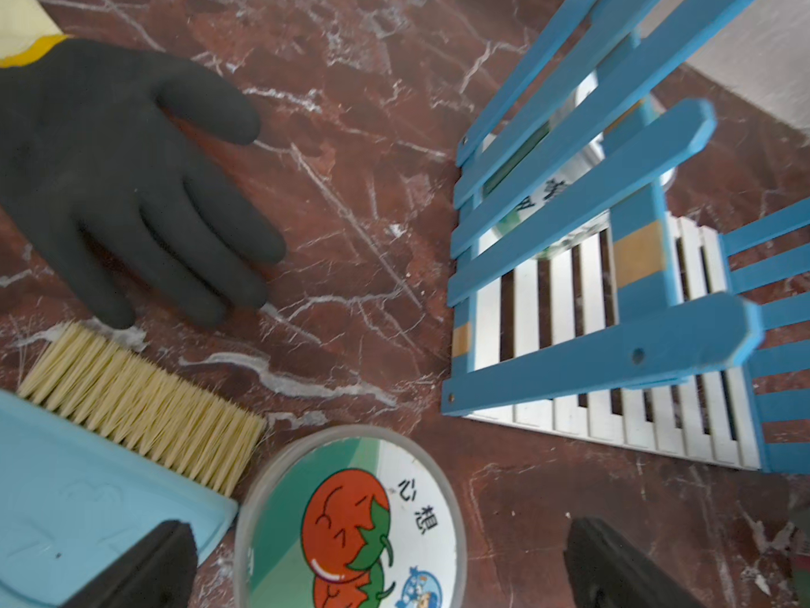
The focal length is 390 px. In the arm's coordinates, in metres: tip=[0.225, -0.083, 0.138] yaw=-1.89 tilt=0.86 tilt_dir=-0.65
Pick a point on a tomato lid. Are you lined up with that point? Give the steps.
Tomato lid: pixel (349, 533)
Where the gripper would land, going straight down: (333, 516)
Error right in the picture ≈ 0.006 m
Error up in the picture ≈ -0.005 m
Picture right, in the arm's axes = (cos(yaw), sin(yaw)) = (cos(-1.89), sin(-1.89)) = (-0.314, -0.949)
Picture up, in the arm's axes = (-sin(yaw), cos(yaw)) = (0.949, -0.314)
Move = error right × picture right + error up × picture up = 0.006 × (-0.314, -0.949) + (-0.005) × (0.949, -0.314) = (-0.007, -0.004) m
Goal = tip + move = (0.225, -0.083) + (-0.007, -0.004) = (0.218, -0.087) m
Distance to move = √((-0.007)² + (-0.004)²) = 0.008 m
Lined up (within 0.02 m)? 0.008 < 0.02, so yes
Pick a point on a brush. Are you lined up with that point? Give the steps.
Brush: pixel (91, 382)
Where the gripper would land, going straight down: (333, 516)
Error right in the picture ≈ -0.101 m
Error up in the picture ≈ 0.051 m
Picture right, in the arm's axes = (cos(yaw), sin(yaw)) = (cos(-1.89), sin(-1.89)) = (-0.314, -0.949)
Picture up, in the arm's axes = (-sin(yaw), cos(yaw)) = (0.949, -0.314)
Move = error right × picture right + error up × picture up = -0.101 × (-0.314, -0.949) + 0.051 × (0.949, -0.314) = (0.080, 0.080) m
Goal = tip + move = (0.225, -0.083) + (0.080, 0.080) = (0.305, -0.003) m
Distance to move = √(0.080² + 0.080²) = 0.113 m
Lined up (within 0.02 m)? 0.113 ≥ 0.02, so no
